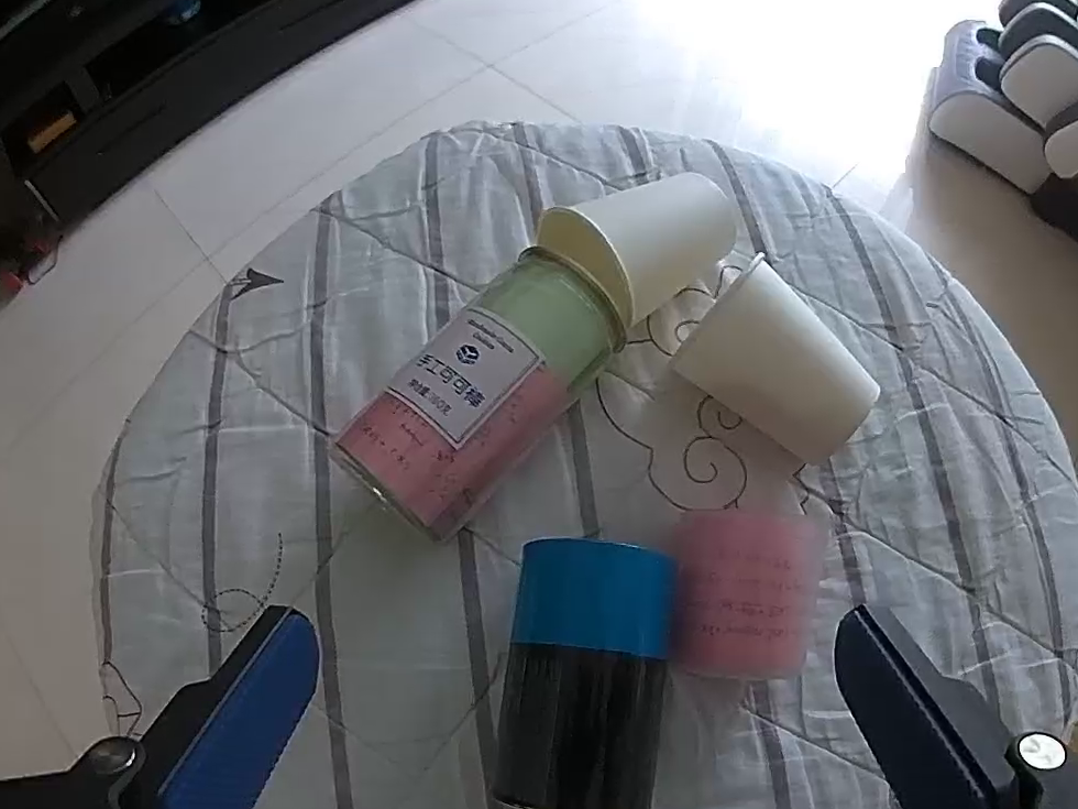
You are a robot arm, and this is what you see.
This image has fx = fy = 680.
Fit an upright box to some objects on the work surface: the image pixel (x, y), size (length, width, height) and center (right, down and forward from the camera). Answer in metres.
- pink cup: [746, 591], [0.068, 0.061, 0.055], [0.087, 0.087, 0.279] m
- white paper cup: [760, 350], [0.089, 0.054, 0.066], [0.114, -0.010, 0.316] m
- white paper cup: [641, 246], [0.094, 0.068, 0.070], [0.053, -0.082, 0.345] m

